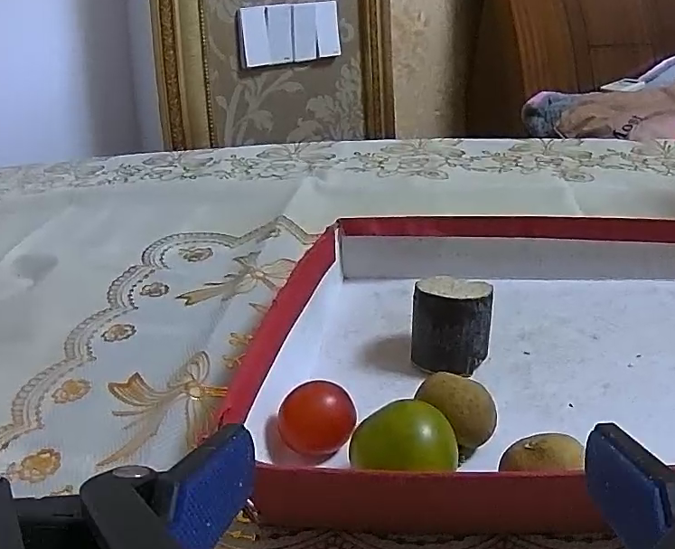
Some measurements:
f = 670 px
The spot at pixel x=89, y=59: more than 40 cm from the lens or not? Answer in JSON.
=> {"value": true}
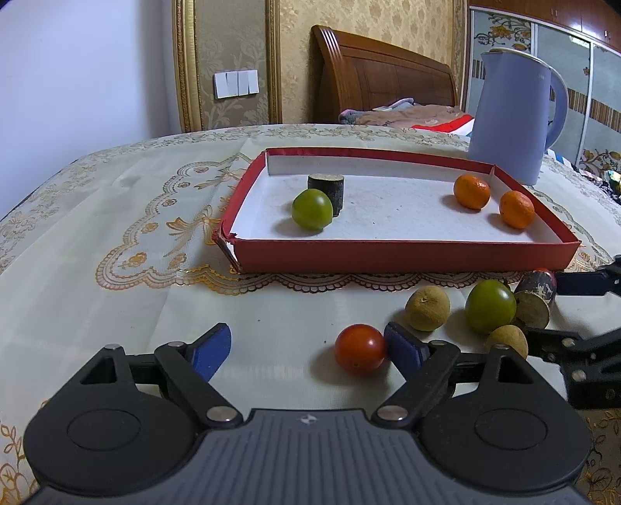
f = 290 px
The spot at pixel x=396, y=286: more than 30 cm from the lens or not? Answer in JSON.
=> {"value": false}
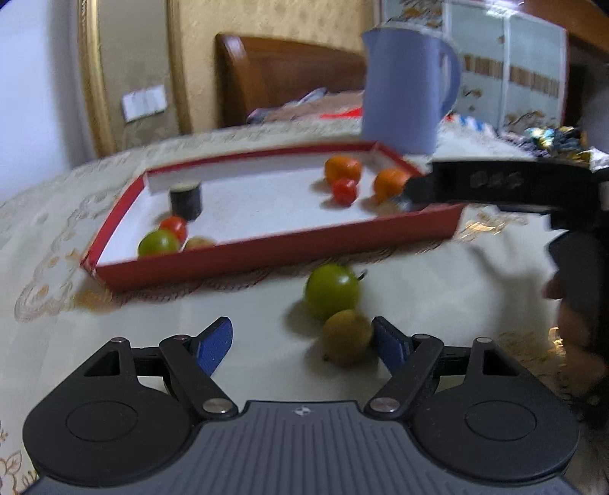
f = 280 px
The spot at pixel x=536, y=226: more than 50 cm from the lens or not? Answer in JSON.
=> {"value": false}
